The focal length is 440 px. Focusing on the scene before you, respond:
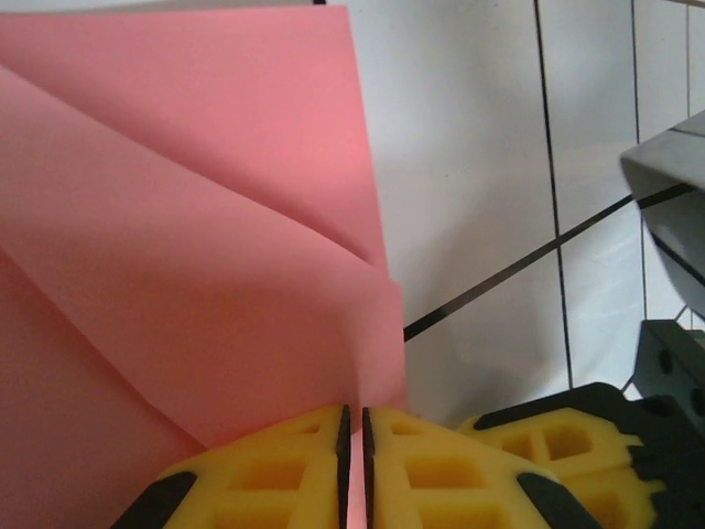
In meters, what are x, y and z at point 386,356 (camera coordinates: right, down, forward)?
(0.009, 0.022, 0.107)

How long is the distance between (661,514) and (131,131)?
0.12m

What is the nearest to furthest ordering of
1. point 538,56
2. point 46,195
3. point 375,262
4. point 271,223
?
point 46,195 < point 271,223 < point 375,262 < point 538,56

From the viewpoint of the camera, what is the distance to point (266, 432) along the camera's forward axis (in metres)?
0.08

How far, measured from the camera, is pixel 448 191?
5.04 inches

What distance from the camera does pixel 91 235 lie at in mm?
67

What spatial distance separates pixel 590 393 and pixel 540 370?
0.195ft

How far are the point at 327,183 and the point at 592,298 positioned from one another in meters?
0.16

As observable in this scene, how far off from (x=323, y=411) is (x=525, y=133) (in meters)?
0.12

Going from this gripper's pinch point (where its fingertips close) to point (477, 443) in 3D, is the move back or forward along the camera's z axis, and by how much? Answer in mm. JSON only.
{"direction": "back", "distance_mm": 21}

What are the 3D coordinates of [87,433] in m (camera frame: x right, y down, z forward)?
(-0.042, 0.027, 0.069)

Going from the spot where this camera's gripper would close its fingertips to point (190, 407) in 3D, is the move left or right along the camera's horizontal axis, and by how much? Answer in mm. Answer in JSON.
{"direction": "left", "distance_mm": 30}

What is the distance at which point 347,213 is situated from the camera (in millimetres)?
101

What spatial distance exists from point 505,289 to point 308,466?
10.6 centimetres

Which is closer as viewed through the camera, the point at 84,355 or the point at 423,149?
the point at 84,355

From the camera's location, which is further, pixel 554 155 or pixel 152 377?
pixel 554 155

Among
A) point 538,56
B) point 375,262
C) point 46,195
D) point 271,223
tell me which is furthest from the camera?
point 538,56

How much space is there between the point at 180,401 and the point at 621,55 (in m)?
0.24

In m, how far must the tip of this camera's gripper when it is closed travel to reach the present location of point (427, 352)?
0.04

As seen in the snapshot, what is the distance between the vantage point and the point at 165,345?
74 mm

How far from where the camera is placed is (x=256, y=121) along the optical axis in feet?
0.28

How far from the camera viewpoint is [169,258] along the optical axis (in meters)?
0.07

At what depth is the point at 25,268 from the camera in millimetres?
63

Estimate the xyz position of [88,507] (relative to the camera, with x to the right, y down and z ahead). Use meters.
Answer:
(-0.043, 0.039, 0.070)

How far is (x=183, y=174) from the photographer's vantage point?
0.08 m

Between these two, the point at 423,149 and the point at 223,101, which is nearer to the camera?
the point at 223,101

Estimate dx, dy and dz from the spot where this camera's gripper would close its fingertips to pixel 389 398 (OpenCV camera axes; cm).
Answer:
(0.8, -0.1, 1.5)
